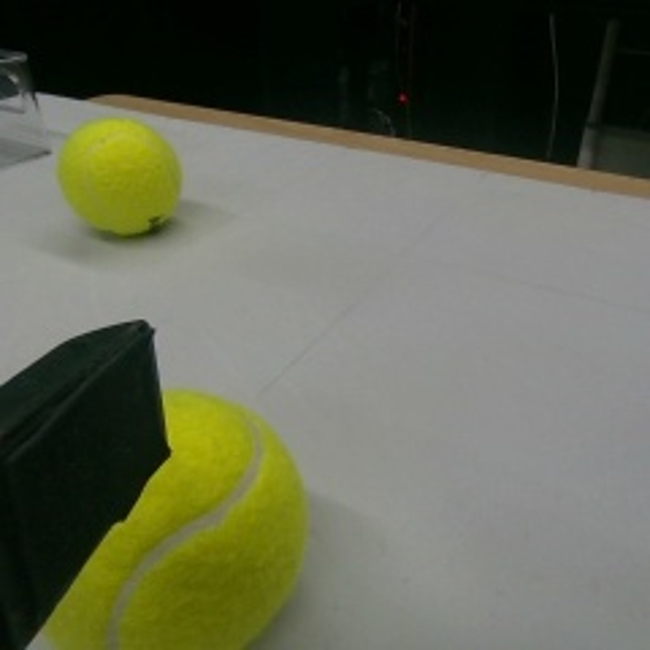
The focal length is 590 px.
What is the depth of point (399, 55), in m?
1.842
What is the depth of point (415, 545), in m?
0.178
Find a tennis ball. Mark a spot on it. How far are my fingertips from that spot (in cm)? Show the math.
Where the fingertips would meet: pixel (446, 359), depth ≈ 11.2 cm
Tennis ball: pixel (120, 166), depth ≈ 31.1 cm
Forward = object depth - fingertip depth = 31.1 - 11.2 = 19.9 cm
Right of the fingertips ≈ -15.7 cm
Down from the fingertips ≈ -9.0 cm
Straight-line distance = √(forward² + right² + down²) = √(19.9² + (-15.7)² + (-9.0)²) = 26.9 cm
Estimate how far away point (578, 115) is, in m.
1.552
